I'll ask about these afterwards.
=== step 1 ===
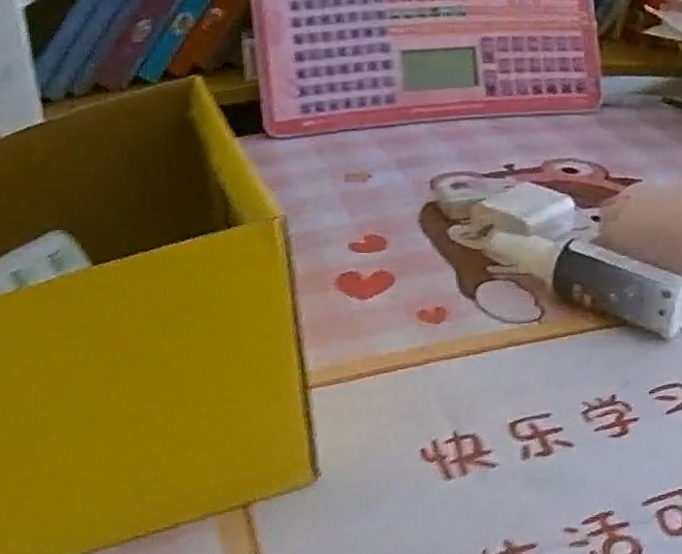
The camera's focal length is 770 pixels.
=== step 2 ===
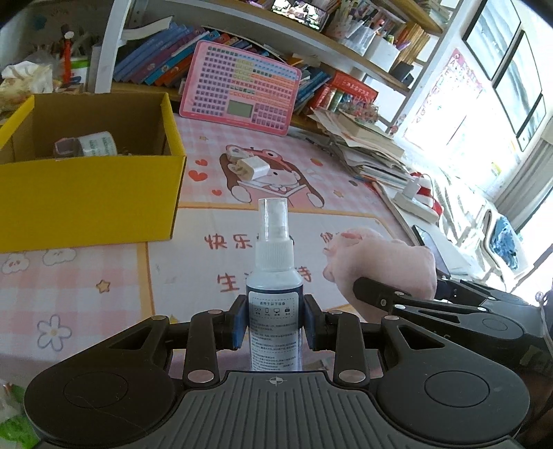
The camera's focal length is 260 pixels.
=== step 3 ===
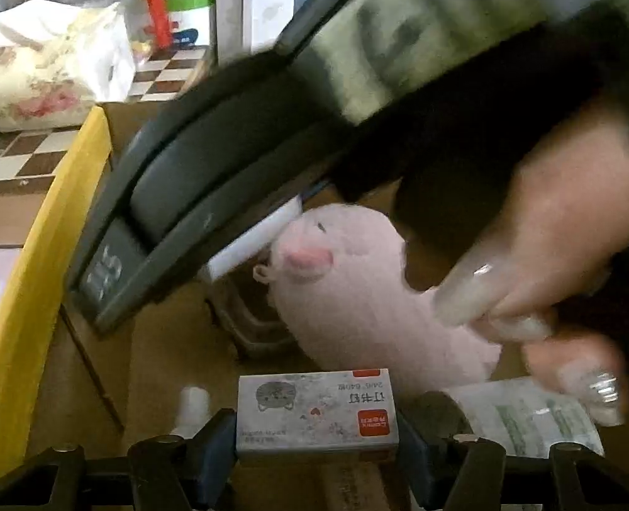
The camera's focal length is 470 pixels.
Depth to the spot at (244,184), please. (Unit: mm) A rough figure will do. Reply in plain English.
Close to 63mm.
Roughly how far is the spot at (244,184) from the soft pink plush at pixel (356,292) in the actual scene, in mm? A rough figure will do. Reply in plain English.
I'd say 115mm.
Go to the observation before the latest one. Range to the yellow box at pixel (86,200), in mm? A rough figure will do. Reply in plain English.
Maybe 198mm.
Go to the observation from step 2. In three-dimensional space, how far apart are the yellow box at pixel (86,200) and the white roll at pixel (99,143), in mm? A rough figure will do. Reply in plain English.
approx 100mm
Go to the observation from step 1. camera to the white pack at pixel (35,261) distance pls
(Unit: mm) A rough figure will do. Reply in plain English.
Maybe 325mm.
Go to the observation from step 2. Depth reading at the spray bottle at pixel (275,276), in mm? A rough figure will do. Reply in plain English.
The depth is 131mm.
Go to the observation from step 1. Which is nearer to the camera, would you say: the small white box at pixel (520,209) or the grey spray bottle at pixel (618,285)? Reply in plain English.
the grey spray bottle
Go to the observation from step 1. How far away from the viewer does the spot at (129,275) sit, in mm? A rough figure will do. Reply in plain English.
235mm from the camera.
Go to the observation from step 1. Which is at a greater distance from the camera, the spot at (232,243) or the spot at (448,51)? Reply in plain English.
My answer is the spot at (448,51).
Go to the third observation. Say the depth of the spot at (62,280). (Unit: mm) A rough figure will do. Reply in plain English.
Approximately 136mm.
